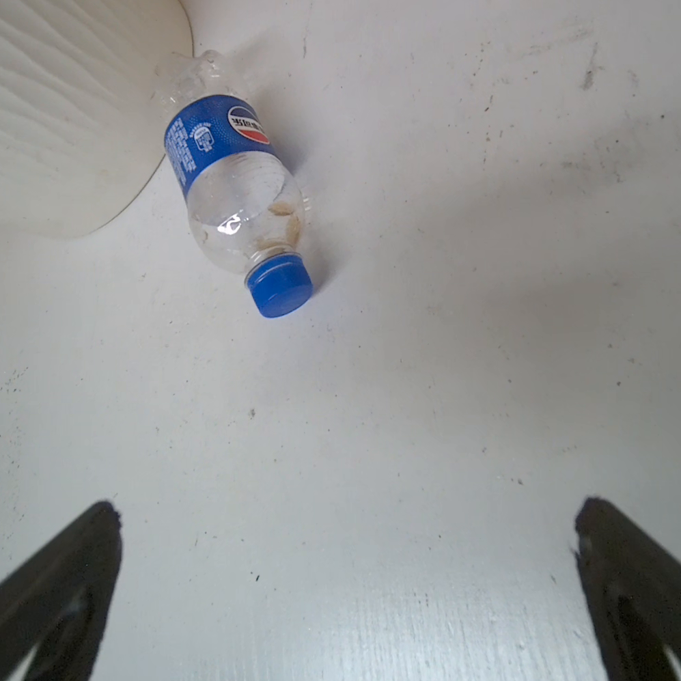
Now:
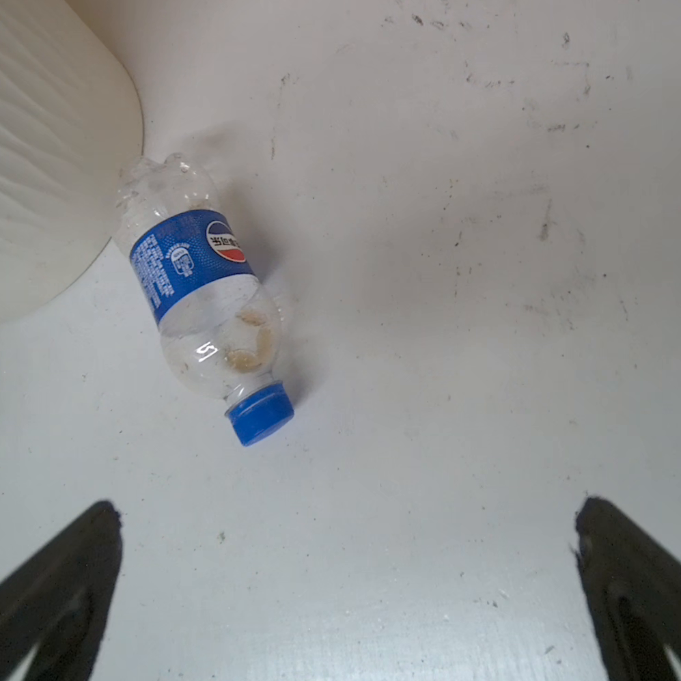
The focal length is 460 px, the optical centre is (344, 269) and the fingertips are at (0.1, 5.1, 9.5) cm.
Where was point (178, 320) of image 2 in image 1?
[200, 192]
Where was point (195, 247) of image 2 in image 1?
[216, 126]
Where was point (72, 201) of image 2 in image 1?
[124, 110]
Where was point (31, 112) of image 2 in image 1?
[77, 18]
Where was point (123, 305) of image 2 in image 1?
[174, 210]
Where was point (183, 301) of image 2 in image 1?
[203, 174]
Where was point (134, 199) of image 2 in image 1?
[167, 92]
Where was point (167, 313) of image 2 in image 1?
[191, 187]
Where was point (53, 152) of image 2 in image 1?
[101, 59]
